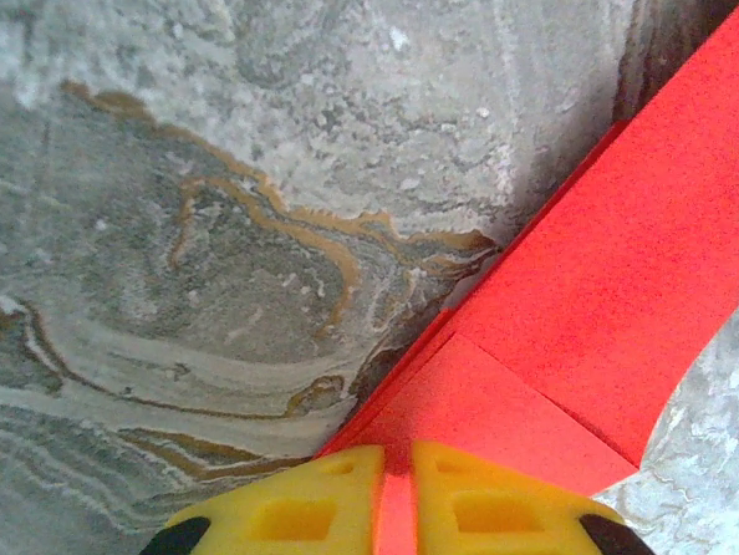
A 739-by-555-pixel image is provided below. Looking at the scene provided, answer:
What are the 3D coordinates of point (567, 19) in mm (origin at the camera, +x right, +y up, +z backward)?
(30, 39, -72)

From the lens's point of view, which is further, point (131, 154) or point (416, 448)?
point (416, 448)

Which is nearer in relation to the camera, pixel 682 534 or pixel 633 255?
pixel 633 255

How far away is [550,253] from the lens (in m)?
0.088

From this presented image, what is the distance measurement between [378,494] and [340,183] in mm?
50

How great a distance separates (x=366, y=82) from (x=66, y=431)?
0.059 m

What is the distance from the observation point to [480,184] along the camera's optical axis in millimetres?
77

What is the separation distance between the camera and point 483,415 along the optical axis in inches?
3.86

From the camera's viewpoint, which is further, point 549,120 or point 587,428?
point 587,428

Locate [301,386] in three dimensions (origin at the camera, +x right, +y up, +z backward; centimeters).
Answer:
(-1.1, -1.7, -7.7)

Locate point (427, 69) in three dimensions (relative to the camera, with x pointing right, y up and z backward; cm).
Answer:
(0.8, 2.8, -6.5)

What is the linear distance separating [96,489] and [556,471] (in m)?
0.100

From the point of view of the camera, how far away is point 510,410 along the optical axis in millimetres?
101

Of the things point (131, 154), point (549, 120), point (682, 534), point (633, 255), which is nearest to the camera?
point (131, 154)

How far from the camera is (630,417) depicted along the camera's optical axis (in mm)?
125

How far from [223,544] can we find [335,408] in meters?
0.029

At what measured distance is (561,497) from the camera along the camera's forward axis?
0.066 metres

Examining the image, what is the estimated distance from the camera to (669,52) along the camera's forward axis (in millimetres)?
85

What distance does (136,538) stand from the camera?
7.4cm

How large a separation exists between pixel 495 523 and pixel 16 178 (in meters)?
0.074

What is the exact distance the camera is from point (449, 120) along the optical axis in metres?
0.070

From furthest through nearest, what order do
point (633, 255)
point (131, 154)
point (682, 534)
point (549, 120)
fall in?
point (682, 534), point (633, 255), point (549, 120), point (131, 154)

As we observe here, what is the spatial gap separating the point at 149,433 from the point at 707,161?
0.371ft
